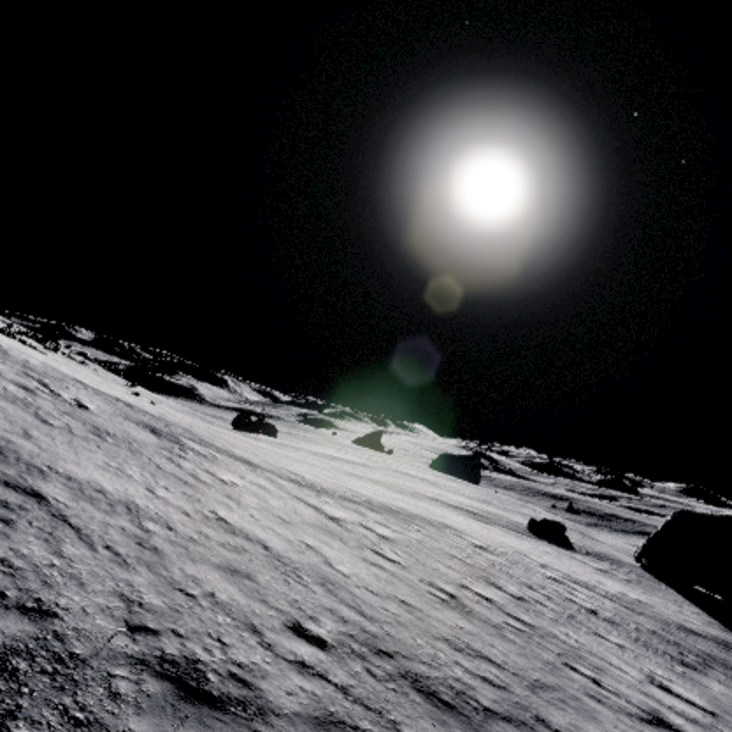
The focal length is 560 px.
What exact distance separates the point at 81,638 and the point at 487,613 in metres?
10.4

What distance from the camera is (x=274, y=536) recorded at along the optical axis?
14534 mm

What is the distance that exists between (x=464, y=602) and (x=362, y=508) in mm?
8719

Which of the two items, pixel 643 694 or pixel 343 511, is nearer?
pixel 643 694

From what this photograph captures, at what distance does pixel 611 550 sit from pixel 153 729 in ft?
168

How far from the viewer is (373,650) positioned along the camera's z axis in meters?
10.4

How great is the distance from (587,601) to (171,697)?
19250 mm

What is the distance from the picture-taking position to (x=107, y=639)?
792cm

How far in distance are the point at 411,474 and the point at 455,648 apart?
176ft

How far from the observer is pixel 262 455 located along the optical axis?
96.1ft

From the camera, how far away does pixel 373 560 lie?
1582 centimetres

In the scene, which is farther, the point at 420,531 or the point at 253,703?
the point at 420,531

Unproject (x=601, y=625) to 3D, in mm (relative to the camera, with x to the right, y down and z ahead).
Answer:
(8035, 8751, 18802)

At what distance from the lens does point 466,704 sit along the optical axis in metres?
9.69

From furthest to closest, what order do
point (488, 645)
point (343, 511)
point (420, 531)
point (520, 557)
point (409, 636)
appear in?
point (520, 557) → point (420, 531) → point (343, 511) → point (488, 645) → point (409, 636)

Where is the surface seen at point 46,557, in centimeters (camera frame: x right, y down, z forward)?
(-470, 285, 935)

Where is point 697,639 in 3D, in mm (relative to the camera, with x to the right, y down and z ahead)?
(14279, 11709, 23371)

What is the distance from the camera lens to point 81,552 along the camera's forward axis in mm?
9926

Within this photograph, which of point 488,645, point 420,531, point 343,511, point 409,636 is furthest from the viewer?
point 420,531

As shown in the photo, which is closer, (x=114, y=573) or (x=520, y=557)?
(x=114, y=573)

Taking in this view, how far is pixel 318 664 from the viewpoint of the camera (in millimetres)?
9215

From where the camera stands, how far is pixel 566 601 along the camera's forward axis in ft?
66.9

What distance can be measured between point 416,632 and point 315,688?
3.92 meters
